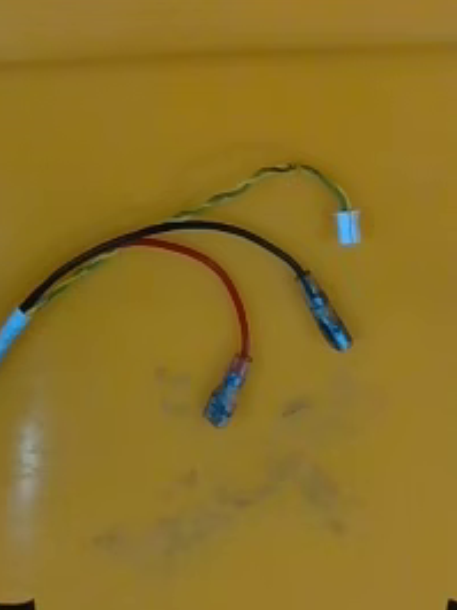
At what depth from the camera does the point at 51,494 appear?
0.907 feet

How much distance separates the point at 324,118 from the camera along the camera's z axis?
0.21 meters

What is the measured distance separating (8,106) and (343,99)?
0.269ft

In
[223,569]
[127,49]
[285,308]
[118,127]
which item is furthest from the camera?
[223,569]

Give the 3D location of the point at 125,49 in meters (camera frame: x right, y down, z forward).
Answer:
(-0.017, -0.042, 0.147)

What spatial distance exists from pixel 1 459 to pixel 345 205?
0.13 m

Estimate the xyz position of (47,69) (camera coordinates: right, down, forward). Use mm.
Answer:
(-44, -57, 214)

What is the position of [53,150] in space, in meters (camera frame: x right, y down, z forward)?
(-0.043, -0.039, 0.224)

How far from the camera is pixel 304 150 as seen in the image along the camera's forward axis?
0.22 meters

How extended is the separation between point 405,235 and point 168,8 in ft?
0.35

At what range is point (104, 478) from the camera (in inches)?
10.70

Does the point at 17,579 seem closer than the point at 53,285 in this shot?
No

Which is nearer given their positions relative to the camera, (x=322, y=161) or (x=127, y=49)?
(x=127, y=49)

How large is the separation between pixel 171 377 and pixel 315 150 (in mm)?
76

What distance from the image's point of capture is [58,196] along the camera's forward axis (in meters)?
0.23

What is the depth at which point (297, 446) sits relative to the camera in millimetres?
262

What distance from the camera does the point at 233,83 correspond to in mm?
213

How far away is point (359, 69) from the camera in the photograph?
8.23 inches

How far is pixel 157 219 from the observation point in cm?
23.1

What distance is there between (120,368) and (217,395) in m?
0.03

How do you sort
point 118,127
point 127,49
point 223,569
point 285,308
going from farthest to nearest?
point 223,569
point 285,308
point 118,127
point 127,49

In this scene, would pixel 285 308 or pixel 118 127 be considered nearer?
pixel 118 127

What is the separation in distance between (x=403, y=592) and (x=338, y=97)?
0.514 feet
